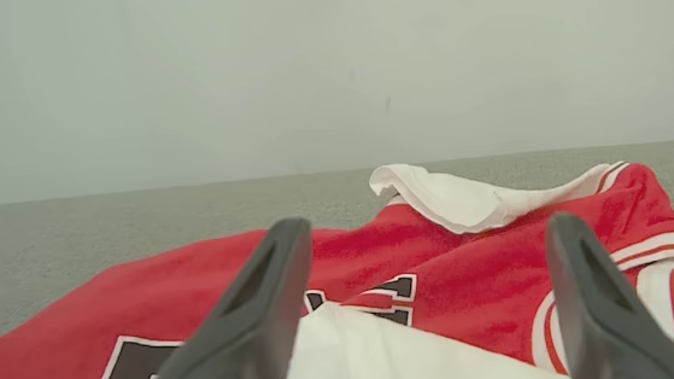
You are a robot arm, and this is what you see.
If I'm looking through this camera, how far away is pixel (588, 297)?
8.3 cm
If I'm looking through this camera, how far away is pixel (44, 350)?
27.8 cm
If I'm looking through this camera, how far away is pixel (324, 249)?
33.5 cm
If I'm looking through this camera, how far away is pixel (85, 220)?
49.5 cm
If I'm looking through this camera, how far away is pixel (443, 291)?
27.0 cm
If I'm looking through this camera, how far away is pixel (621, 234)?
28.3 cm
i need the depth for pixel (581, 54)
55.8 cm
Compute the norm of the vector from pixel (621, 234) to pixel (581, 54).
33.1 cm
